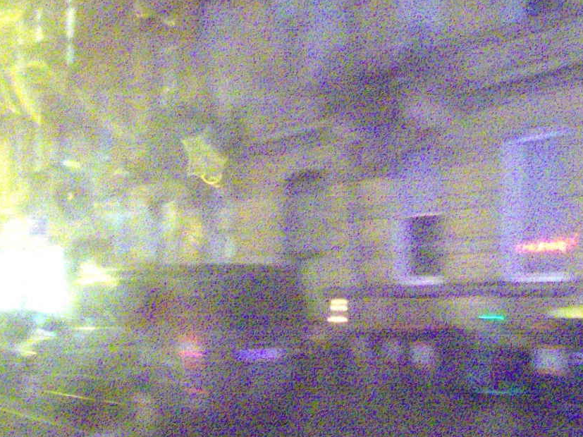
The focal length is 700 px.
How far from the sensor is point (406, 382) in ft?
33.7

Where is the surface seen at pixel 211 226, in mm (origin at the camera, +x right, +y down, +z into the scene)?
(-1701, 199, 16121)

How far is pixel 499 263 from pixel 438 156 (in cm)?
215

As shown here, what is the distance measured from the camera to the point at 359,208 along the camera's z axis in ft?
40.3

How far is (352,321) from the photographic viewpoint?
12.2 meters

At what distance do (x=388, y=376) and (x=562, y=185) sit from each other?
152 inches

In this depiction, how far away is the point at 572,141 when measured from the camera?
30.4 ft

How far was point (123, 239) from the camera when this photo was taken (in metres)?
18.8

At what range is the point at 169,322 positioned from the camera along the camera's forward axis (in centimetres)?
767

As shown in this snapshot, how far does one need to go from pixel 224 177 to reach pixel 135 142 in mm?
4730

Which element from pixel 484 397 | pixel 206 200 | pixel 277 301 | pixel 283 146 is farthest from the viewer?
pixel 206 200

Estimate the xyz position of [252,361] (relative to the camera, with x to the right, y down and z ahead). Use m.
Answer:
(-0.41, 1.52, 7.73)

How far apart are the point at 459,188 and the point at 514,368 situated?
2802 mm

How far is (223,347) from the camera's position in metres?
7.53

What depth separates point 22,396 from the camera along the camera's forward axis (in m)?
10.6

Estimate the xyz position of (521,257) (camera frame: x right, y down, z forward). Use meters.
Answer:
(3.36, 0.54, 9.95)

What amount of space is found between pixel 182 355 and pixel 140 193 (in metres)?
11.2

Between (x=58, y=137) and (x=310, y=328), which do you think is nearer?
(x=310, y=328)

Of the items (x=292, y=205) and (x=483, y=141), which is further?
(x=292, y=205)

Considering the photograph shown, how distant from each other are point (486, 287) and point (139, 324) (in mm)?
4855

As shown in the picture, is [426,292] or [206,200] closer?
[426,292]

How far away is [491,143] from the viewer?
10248 millimetres

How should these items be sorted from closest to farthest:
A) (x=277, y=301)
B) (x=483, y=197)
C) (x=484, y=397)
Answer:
(x=277, y=301), (x=484, y=397), (x=483, y=197)
